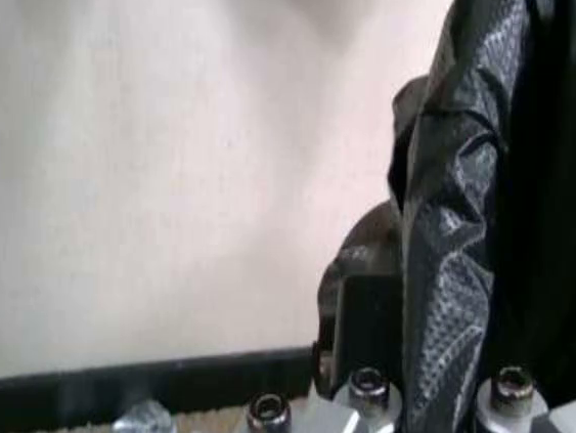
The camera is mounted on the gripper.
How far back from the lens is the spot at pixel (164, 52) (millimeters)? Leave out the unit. 401
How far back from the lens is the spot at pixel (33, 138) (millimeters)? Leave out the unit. 406
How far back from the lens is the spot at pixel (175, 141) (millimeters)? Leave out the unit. 429
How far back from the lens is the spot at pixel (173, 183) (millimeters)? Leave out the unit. 443
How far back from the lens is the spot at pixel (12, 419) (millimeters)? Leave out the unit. 486
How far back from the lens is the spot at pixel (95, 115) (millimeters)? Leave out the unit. 408
